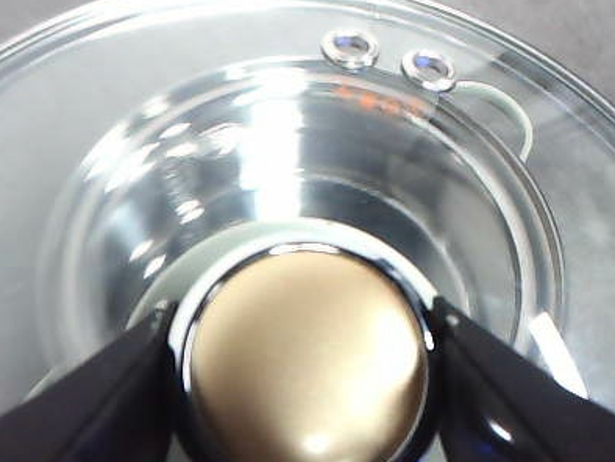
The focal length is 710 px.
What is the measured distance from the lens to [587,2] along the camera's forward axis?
1.985 feet

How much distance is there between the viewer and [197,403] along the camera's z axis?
106 mm

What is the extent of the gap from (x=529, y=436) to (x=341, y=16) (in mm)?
149

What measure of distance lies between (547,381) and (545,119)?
129 millimetres

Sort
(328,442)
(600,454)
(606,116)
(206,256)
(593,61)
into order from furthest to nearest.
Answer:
(593,61)
(606,116)
(206,256)
(328,442)
(600,454)

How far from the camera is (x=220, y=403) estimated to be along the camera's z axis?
0.344 ft

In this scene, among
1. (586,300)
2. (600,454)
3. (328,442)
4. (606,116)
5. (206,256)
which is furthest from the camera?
(586,300)

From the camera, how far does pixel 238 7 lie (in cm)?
20.2

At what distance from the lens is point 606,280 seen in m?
0.477

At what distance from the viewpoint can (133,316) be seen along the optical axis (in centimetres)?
18.4

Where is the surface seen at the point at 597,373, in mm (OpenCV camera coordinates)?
(179, 88, 450)

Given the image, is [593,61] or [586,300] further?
[593,61]

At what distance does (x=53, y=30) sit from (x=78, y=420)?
5.38 inches

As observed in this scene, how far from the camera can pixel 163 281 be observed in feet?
0.499

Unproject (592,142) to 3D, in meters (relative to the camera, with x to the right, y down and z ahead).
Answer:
(0.081, -0.025, 0.202)

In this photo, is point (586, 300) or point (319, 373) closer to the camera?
point (319, 373)

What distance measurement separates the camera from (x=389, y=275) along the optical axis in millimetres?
115

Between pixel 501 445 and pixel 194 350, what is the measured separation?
46mm

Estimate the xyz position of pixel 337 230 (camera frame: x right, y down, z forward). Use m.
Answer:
(0.005, 0.000, 0.119)

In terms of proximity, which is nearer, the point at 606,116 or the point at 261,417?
the point at 261,417

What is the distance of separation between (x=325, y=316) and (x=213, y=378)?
0.019 meters

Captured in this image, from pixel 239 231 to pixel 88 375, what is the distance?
0.036 meters

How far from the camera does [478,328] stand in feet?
0.383
